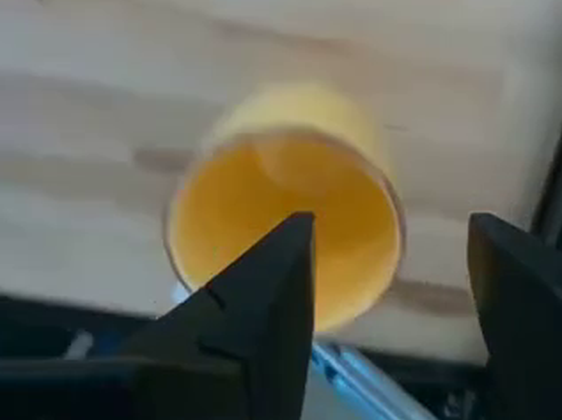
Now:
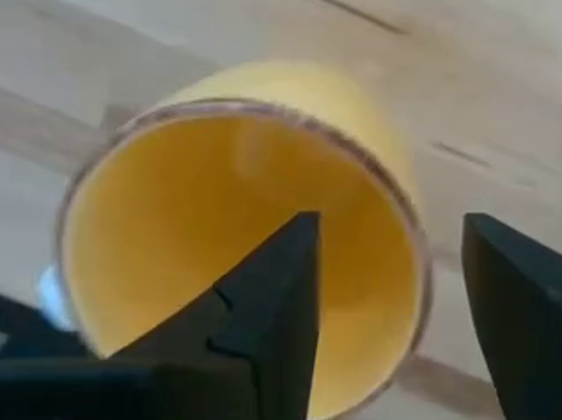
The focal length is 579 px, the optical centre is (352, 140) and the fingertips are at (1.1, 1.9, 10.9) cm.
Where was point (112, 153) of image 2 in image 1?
[186, 184]
